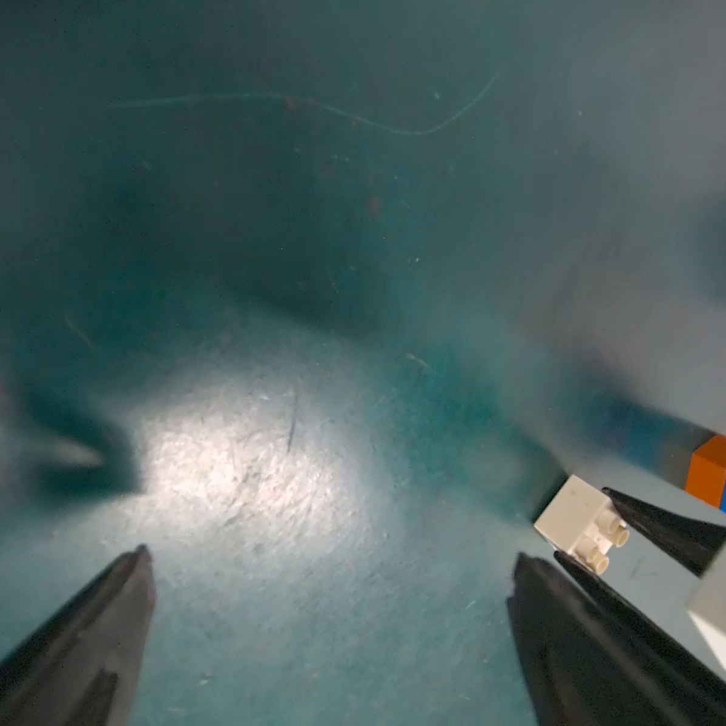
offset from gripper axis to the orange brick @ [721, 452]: Right: 9.8 inches, then down: 3.3 inches.
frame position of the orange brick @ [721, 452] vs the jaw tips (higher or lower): Higher.
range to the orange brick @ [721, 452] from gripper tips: 11.7 inches.
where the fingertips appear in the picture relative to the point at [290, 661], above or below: Above.
